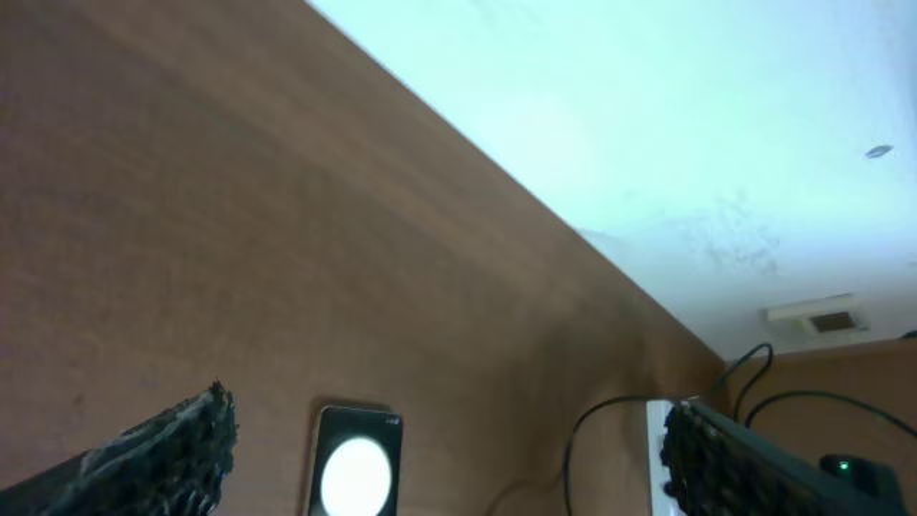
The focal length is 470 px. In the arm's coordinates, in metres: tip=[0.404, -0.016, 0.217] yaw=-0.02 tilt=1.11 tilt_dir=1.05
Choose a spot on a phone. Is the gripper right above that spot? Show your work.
Phone: pixel (358, 442)
Going straight down, the gripper lands at: (154, 453)
Gap right in the image ≈ 0.124 m
Gap up in the image ≈ 0.013 m
Image right, in the arm's axes = (cos(yaw), sin(yaw)) = (cos(-0.02), sin(-0.02)) = (1.000, -0.020)
Image up, in the arm's axes = (-sin(yaw), cos(yaw)) = (0.020, 1.000)
Move = gap right × image right + gap up × image up = 0.124 × (1.000, -0.020) + 0.013 × (0.020, 1.000) = (0.124, 0.011) m
Target = tip + move = (0.404, -0.016) + (0.124, 0.011) = (0.528, -0.005) m
Distance to move = √(0.124² + 0.011²) = 0.124 m
Lined up (within 0.02 m)? 0.124 ≥ 0.02, so no
